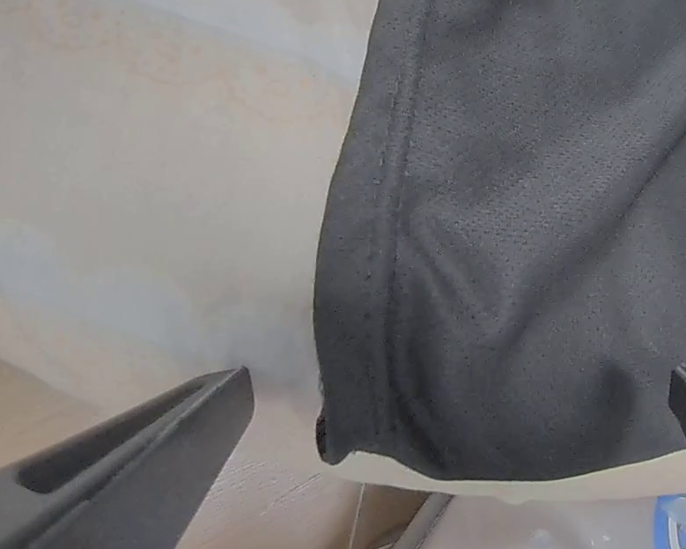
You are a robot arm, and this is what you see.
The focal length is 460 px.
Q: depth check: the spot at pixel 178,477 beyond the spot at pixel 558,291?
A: No
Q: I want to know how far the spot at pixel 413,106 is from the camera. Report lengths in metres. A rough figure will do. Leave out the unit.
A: 0.11
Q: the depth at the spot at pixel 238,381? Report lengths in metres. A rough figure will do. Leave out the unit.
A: 0.10
